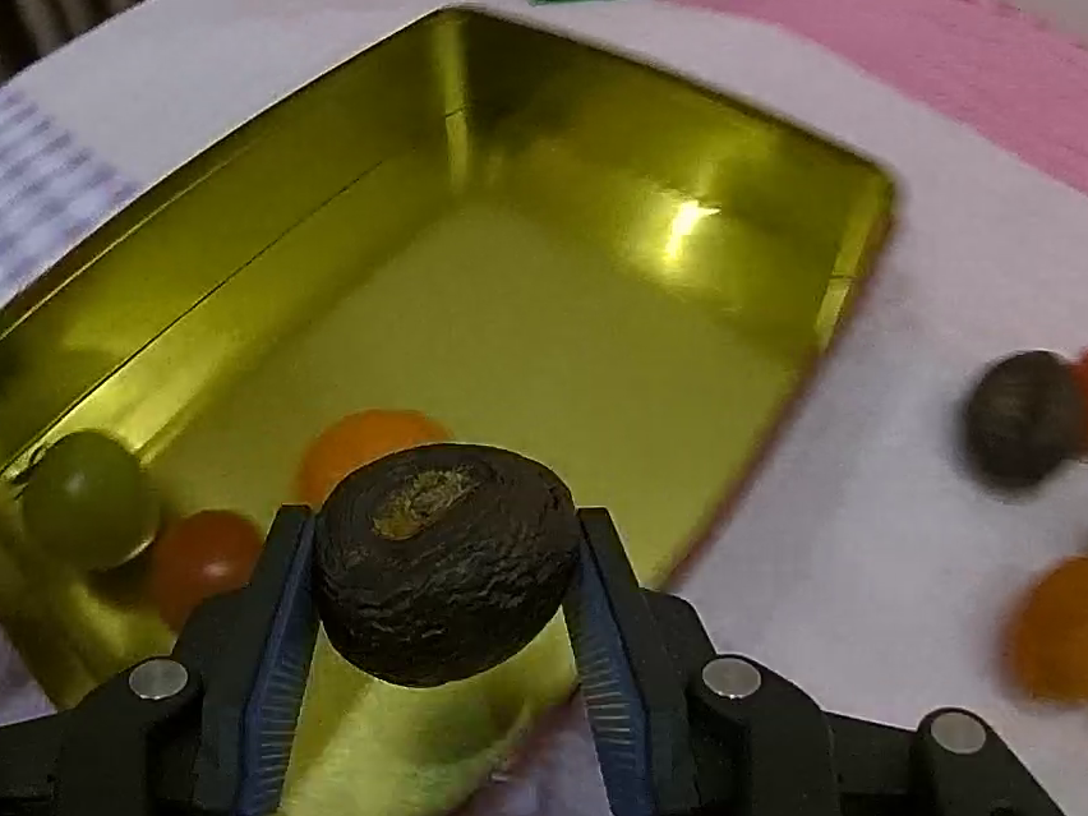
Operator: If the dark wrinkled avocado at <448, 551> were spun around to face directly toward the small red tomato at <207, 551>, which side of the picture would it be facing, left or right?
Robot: Left
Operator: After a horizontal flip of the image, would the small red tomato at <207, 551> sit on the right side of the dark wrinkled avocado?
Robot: Yes
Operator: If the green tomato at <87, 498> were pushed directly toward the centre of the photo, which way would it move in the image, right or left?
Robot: Right
